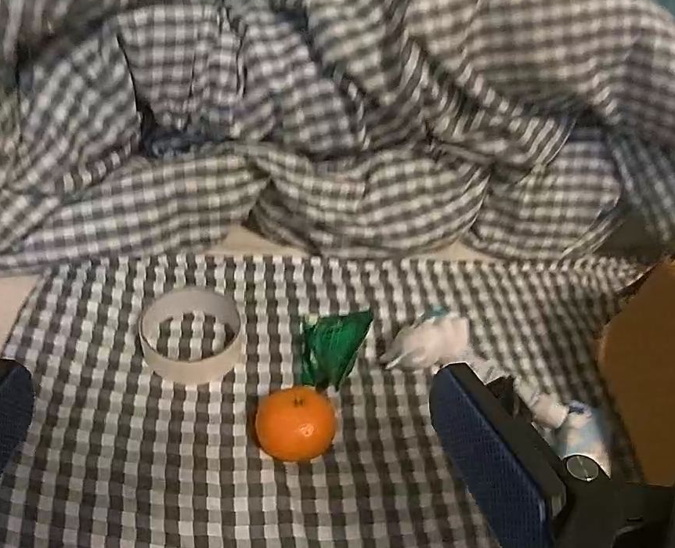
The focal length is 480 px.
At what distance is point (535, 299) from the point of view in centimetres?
48.7

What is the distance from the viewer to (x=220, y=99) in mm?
400

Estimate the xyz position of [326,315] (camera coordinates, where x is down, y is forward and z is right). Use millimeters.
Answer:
(37, 428, -9)

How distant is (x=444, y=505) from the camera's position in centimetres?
31.4

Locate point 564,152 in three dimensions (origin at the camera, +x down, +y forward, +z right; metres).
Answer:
(-0.127, 0.493, 0.263)

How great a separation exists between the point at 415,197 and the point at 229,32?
239mm

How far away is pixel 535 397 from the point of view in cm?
38.2

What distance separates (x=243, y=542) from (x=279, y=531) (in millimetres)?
24

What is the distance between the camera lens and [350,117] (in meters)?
0.428

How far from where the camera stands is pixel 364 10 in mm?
383

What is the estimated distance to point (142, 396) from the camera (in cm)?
33.7

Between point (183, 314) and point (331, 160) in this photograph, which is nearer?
point (183, 314)

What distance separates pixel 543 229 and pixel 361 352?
264mm

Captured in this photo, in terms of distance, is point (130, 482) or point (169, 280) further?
point (169, 280)

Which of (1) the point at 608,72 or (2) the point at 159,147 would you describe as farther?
(2) the point at 159,147

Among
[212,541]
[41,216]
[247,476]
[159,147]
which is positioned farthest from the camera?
[159,147]

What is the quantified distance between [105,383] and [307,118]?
291 mm

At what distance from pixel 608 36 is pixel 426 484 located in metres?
0.409

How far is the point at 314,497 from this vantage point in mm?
305

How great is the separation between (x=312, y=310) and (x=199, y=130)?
20.2cm

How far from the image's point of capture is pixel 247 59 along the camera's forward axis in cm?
39.5

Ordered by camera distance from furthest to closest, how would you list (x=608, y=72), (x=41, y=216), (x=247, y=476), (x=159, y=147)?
(x=159, y=147)
(x=608, y=72)
(x=41, y=216)
(x=247, y=476)

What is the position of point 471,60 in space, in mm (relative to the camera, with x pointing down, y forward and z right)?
(-185, 395, 129)
